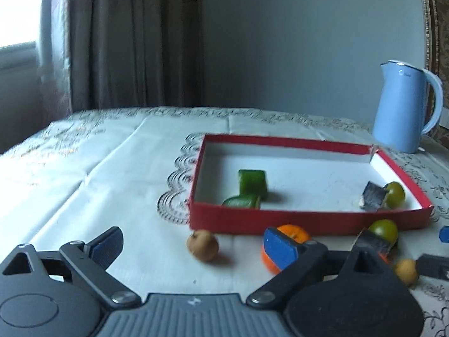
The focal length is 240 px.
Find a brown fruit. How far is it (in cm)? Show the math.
Pixel: (203, 245)
Opposite edges: (193, 256), (213, 235)
Size in pixels = sqrt((213 - 193)^2 + (256 - 235)^2) = 29 px
Physical size: about 2.4 cm
Distance = focal length * physical size / size in pixels = 240 * 2.4 / 29 = 19.9 cm
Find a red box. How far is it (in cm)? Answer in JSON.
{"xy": [305, 220], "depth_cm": 19.7}
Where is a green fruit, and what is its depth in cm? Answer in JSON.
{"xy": [394, 190], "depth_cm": 22.7}
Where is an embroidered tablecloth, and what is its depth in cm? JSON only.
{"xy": [74, 177], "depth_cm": 31.7}
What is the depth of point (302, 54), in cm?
103.0
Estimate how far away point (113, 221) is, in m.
0.234
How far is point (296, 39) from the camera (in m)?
1.011
